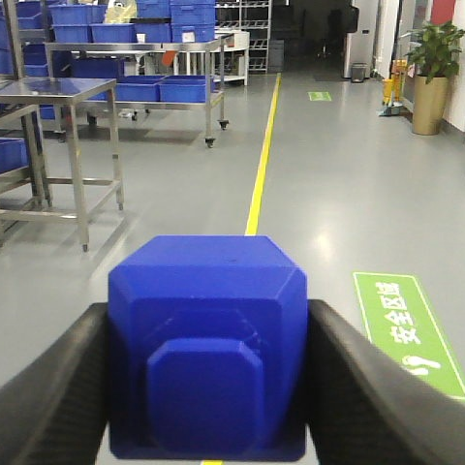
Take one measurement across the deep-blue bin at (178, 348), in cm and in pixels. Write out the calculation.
Real size ≈ 4.3 cm
Opposite edges: (109, 348), (303, 348)
Size in the image = 303 − 109 = 194 px
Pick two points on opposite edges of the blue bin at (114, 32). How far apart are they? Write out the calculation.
Real size ≈ 37.1 cm
Opposite edges: (92, 32), (135, 32)
Size in the image = 135 − 92 = 43 px
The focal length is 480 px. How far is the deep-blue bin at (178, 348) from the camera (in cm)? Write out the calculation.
Depth = focal length × real size ÷ size in the image = 480 × 4.3 ÷ 194 = 10.6 cm
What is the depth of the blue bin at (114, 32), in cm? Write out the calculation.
Depth = focal length × real size ÷ size in the image = 480 × 37.1 ÷ 43 = 414.1 cm
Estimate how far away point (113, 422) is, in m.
0.11
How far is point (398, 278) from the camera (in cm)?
214.9
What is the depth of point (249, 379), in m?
0.09
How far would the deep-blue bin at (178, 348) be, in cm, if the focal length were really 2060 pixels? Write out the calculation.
Depth = focal length × real size ÷ size in the image = 2060 × 4.3 ÷ 194 = 45.7 cm
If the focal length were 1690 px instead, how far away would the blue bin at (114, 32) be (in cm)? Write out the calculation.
Depth = focal length × real size ÷ size in the image = 1690 × 37.1 ÷ 43 = 1458.1 cm
